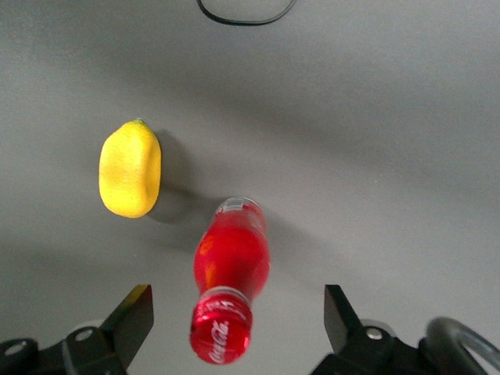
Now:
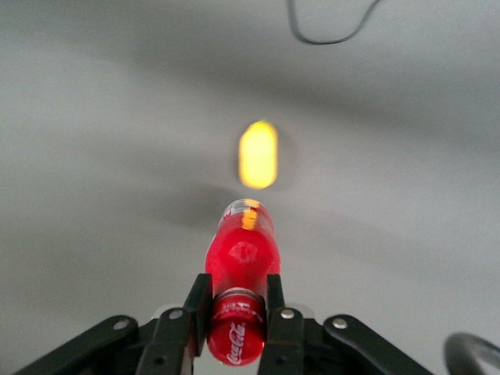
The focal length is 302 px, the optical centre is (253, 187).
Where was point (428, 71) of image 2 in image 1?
[374, 79]
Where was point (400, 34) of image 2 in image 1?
[340, 25]
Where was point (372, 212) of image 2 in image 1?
[292, 259]
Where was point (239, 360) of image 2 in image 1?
moved
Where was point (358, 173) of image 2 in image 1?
[277, 204]
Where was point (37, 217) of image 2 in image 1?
out of view
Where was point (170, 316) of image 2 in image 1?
on the gripper
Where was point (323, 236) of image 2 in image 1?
hidden
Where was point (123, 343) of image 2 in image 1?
on the gripper
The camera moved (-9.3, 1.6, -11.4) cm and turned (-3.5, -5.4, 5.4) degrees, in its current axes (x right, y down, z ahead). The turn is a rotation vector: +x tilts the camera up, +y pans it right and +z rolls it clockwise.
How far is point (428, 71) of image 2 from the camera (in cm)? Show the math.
Match in image 1: (374, 79)
Lens distortion: small
Without the rotation = (374, 79) rotated by (3.5, 5.4, -5.4) degrees = (400, 39)
Disparity in y = 39 - 71 = -32 px
Pixels from centre = 39 - 187 = -148 px
Depth = (focal length * move down - pixels from centre * move ahead) / disparity = (302 * 1.6 - (-148) * (-11.4)) / (-32) = (483.2 - 1687.2) / (-32) = -1204 / (-32) = 37.6 cm
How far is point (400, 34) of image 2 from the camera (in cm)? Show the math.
Match in image 1: (340, 25)
Lens distortion: small
Without the rotation = (340, 25) rotated by (3.5, 5.4, -5.4) degrees = (358, -15)
Disparity in y = -15 - 34 = -49 px
Pixels from centre = -15 - 187 = -202 px
Depth = (focal length * move down - pixels from centre * move ahead) / disparity = (302 * 1.6 - (-202) * (-11.4)) / (-49) = (483.2 - 2302.8) / (-49) = -1819.6 / (-49) = 37.1 cm
